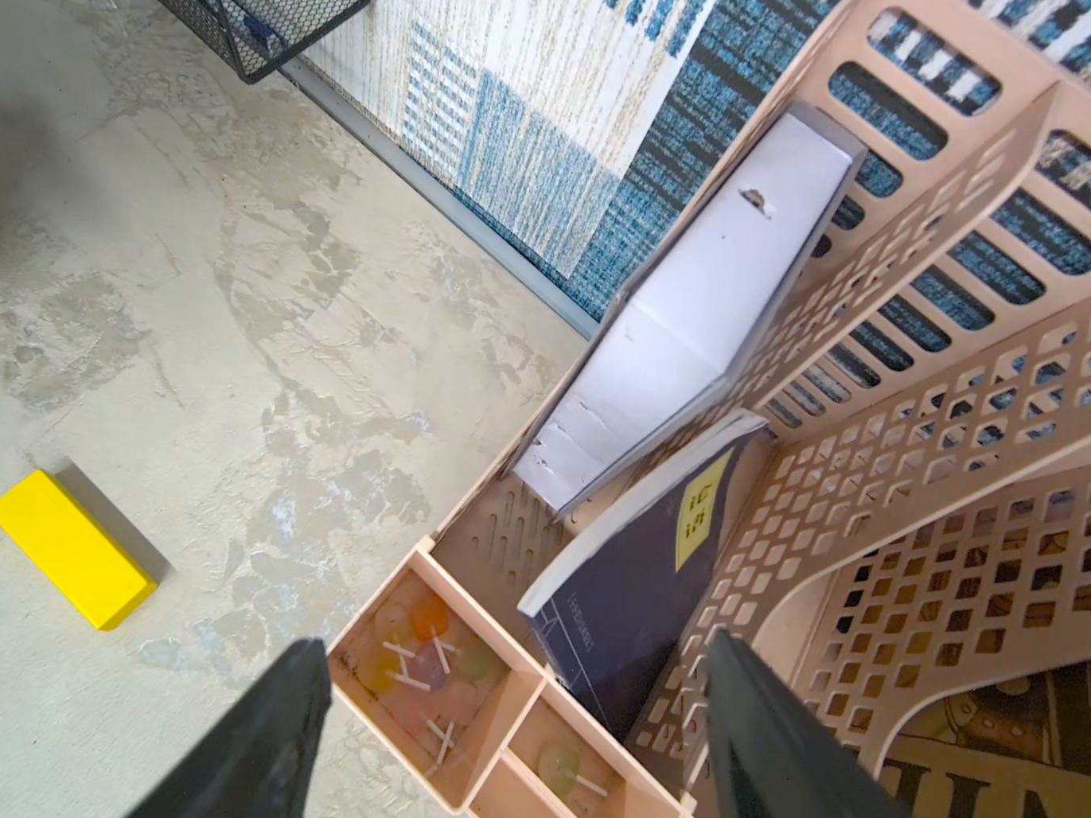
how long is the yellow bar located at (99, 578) 9.5 cm
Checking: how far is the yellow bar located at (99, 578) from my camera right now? 29.1 cm
